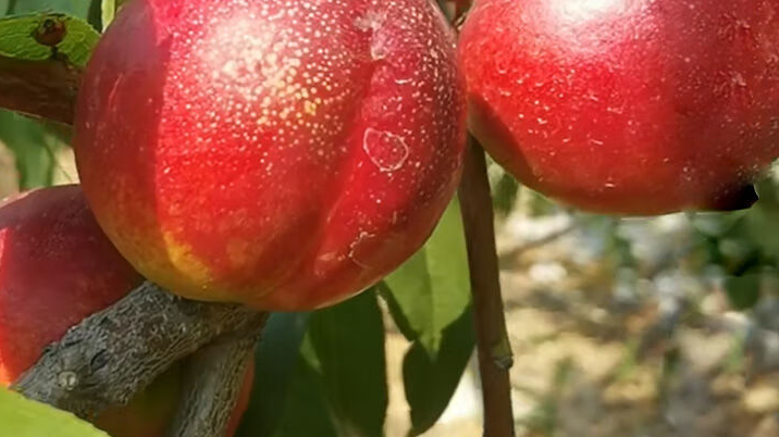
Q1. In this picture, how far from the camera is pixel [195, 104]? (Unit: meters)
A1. About 0.390 m.

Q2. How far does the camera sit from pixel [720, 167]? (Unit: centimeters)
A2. Somewhere near 42.4 cm.

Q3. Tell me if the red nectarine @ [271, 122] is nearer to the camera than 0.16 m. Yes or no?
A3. No.

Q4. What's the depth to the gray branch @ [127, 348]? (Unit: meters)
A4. 0.398 m, roughly.

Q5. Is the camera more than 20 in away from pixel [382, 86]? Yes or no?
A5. No.

